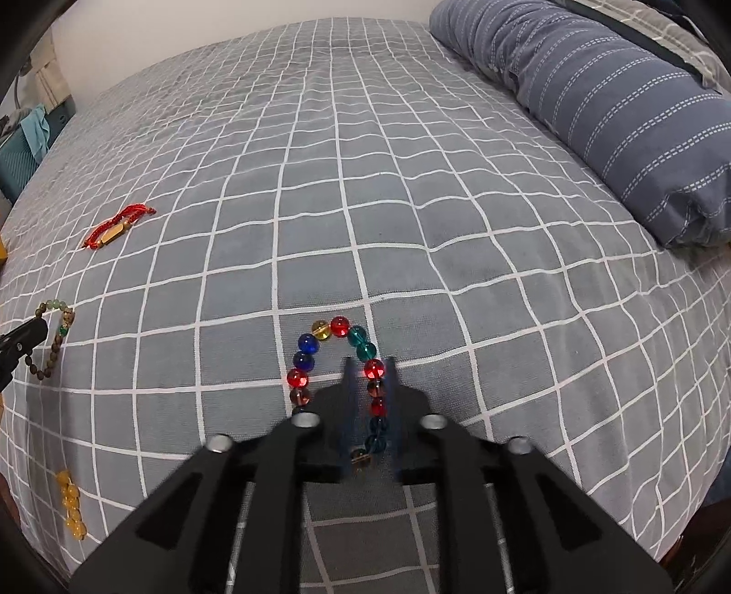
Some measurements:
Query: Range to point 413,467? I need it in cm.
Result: 6.2
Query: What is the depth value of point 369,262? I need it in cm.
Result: 16.7
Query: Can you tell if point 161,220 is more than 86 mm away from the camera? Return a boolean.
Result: true
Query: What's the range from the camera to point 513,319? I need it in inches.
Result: 6.0
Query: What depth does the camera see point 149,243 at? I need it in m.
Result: 0.170
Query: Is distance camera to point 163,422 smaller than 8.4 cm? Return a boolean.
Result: false
